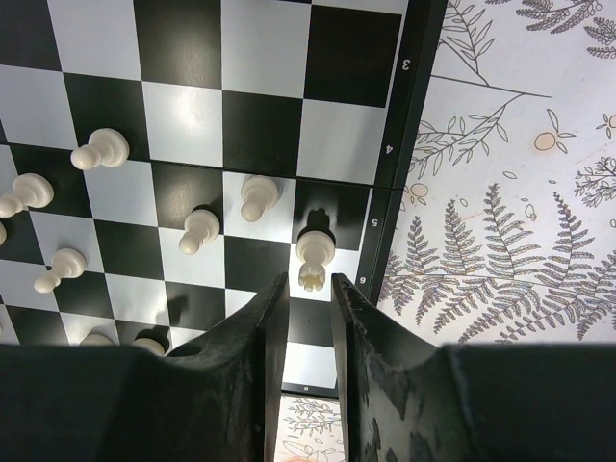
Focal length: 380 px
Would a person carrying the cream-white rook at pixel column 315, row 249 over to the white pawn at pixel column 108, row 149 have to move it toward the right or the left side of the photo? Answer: left
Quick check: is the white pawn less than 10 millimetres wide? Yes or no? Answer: no
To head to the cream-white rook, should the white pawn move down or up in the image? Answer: down
